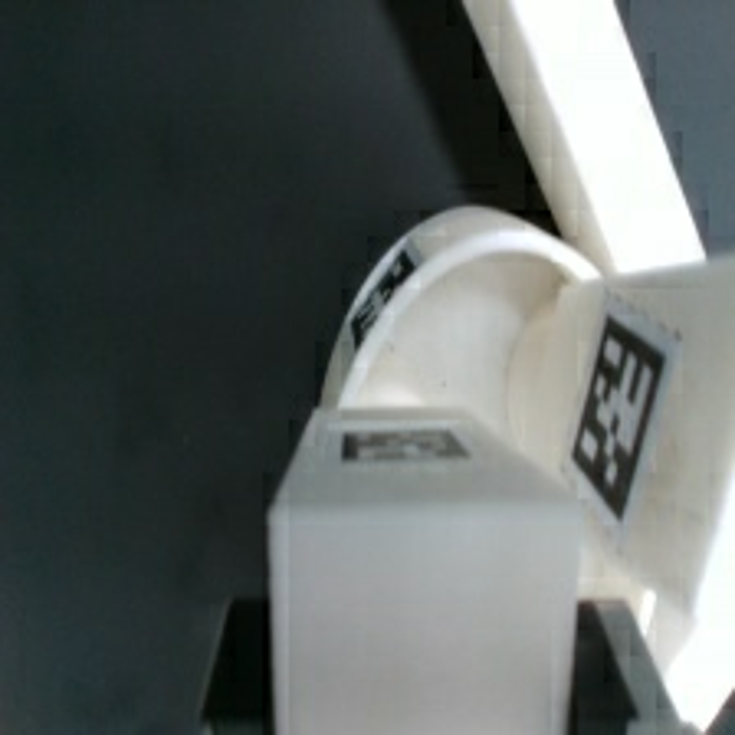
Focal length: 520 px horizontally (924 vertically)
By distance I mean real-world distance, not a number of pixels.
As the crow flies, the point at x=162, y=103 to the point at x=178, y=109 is 0.4 cm.
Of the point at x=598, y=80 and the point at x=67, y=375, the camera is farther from the point at x=67, y=375.
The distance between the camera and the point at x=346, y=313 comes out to 15.8 cm.
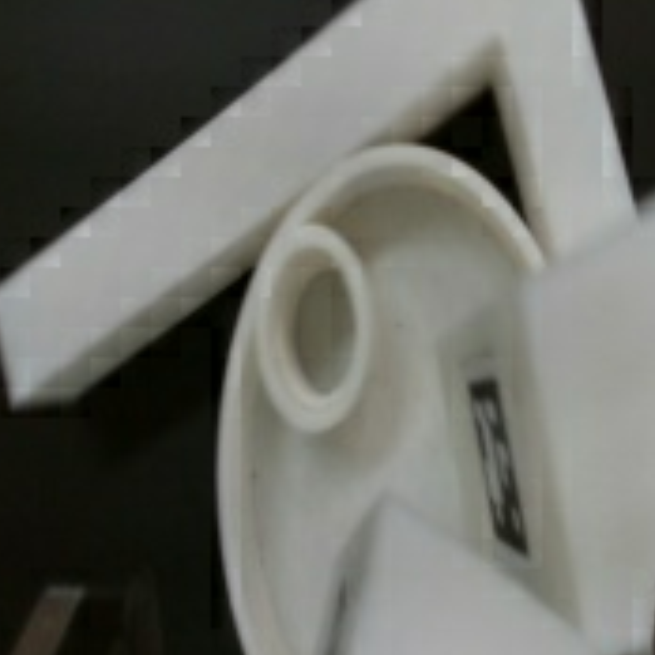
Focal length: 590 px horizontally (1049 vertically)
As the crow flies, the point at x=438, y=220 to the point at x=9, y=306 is 12.6 cm.
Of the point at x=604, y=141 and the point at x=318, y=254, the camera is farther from the point at x=318, y=254.
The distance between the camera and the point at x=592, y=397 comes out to 9.6 cm.
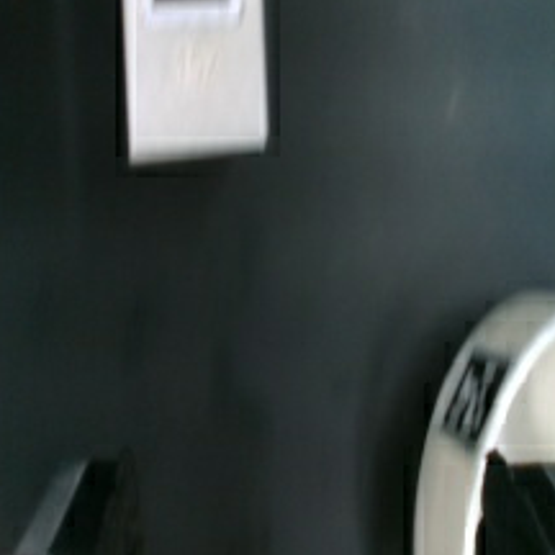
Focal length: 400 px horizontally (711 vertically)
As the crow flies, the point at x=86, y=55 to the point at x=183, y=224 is 4.4 cm.
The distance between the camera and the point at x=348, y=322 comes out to 15.0 cm.
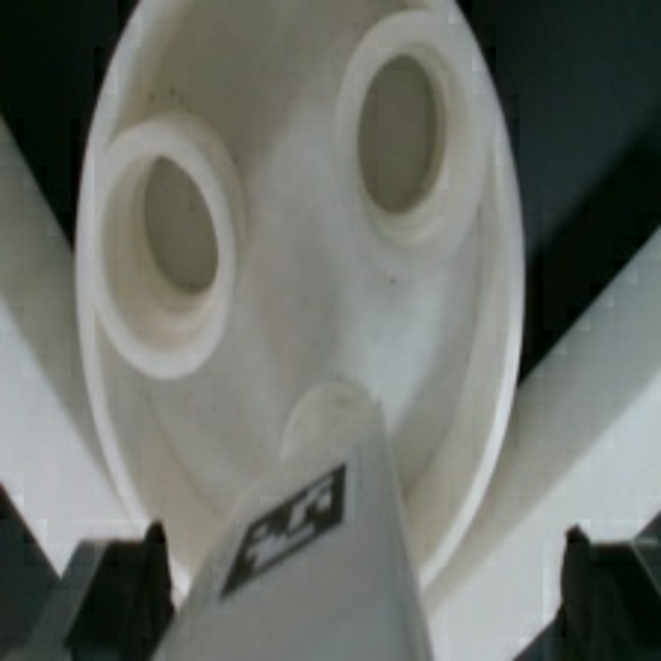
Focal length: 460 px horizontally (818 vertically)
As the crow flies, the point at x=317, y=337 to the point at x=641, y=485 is 8.6 cm.
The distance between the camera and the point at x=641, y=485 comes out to 11.7 cm.
